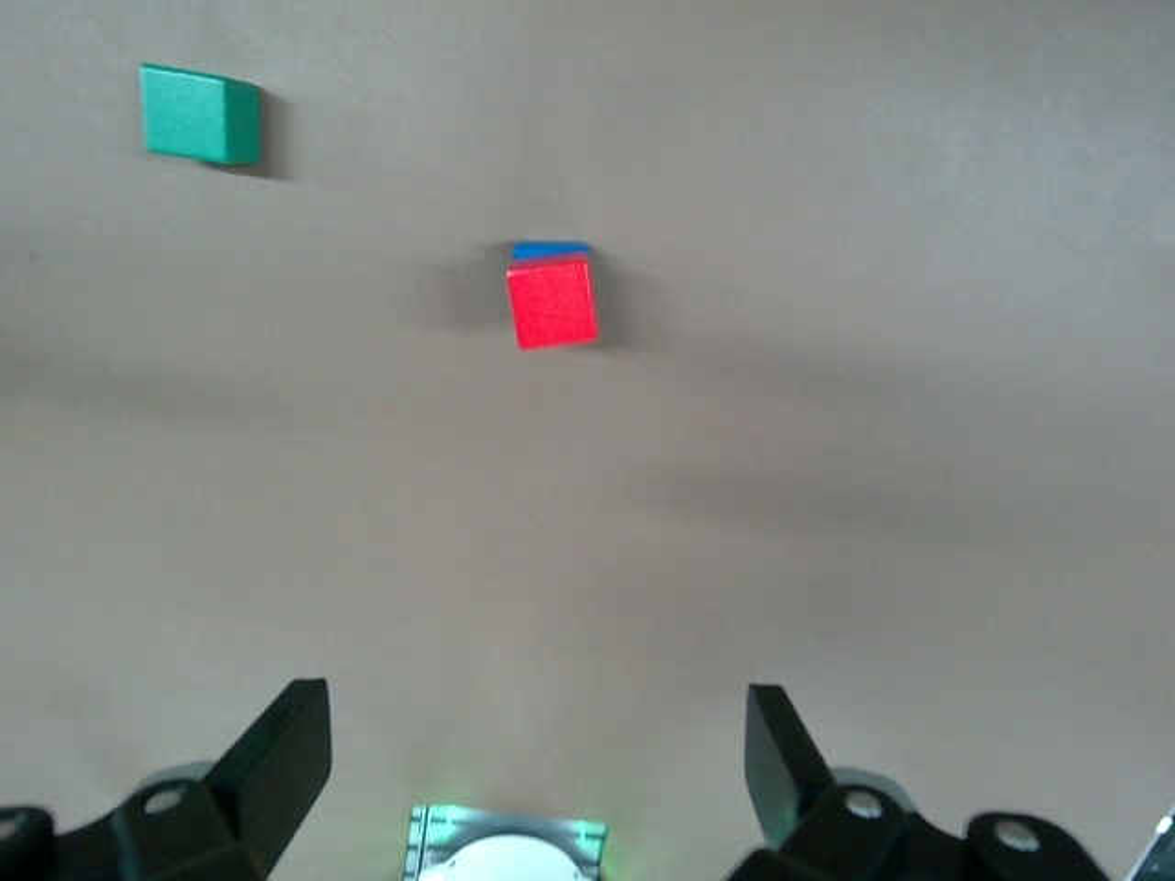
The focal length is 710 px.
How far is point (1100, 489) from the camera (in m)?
0.594
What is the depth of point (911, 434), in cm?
57.0
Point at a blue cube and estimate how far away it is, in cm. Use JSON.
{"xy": [549, 248], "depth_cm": 46.8}
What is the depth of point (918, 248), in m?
0.518
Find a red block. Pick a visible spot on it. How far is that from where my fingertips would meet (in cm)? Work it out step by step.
Where the fingertips would meet: at (545, 701), depth ≈ 16.4 cm
Red block: at (553, 301), depth ≈ 43.2 cm
Forward = object depth − fingertip depth = 43.2 − 16.4 = 26.8 cm
Right of the fingertips ≈ -1.3 cm
Down from the fingertips ≈ -14.6 cm
Distance = √(forward² + right² + down²) = √(26.8² + (-1.3)² + (-14.6)²) = 30.5 cm
